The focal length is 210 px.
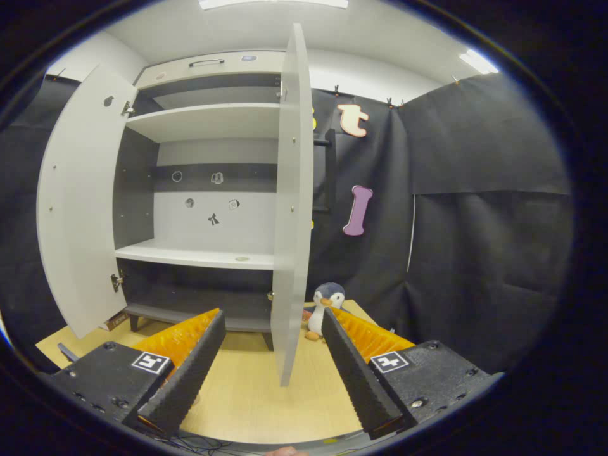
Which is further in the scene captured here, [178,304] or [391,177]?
[391,177]

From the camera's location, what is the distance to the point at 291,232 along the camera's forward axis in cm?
25.5

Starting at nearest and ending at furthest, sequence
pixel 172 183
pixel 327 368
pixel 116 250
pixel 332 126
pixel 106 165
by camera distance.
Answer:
pixel 106 165 < pixel 116 250 < pixel 327 368 < pixel 172 183 < pixel 332 126

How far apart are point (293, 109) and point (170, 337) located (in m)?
0.318

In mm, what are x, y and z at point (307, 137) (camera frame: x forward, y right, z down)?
(211, 8, -116)

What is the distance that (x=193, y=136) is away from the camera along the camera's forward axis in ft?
1.834

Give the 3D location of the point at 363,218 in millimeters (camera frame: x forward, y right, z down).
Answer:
(1046, 316, -59)

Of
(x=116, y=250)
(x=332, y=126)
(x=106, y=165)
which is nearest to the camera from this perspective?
(x=106, y=165)

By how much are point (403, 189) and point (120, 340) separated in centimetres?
146.5

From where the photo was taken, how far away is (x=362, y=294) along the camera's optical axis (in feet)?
3.670

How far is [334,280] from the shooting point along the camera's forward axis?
1116 millimetres

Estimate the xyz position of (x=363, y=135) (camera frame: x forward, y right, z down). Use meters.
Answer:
(0.972, 0.347, -0.562)

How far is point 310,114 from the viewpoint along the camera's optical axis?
0.208m

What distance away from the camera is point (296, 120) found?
0.763 feet

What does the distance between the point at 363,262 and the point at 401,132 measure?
0.884 m

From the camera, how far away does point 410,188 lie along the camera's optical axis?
100.0cm

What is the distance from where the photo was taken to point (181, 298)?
0.573 m

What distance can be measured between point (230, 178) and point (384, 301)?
1.132 m

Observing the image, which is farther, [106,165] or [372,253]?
[372,253]

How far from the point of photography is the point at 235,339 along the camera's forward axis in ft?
1.899

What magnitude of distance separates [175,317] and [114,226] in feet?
1.179

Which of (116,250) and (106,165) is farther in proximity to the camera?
(116,250)

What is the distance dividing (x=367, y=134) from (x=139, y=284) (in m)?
1.315
